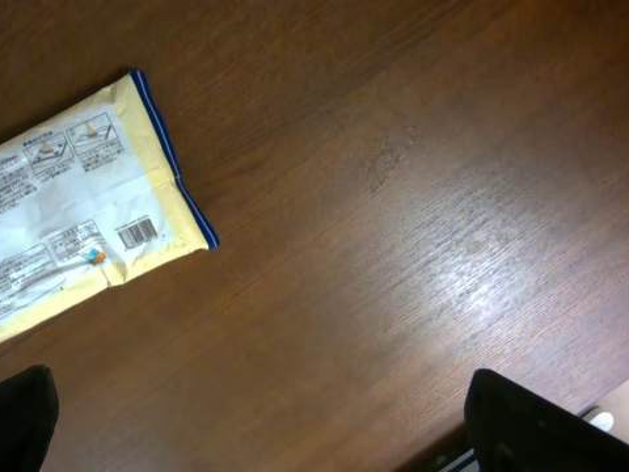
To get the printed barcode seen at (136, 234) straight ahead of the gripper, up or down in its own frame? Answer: down
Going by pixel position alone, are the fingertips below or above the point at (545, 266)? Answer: below
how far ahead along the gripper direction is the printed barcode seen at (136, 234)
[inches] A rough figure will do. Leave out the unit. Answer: 8
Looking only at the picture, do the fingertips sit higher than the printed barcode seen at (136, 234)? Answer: no
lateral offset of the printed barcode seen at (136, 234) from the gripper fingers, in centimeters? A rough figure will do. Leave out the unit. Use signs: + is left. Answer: 9
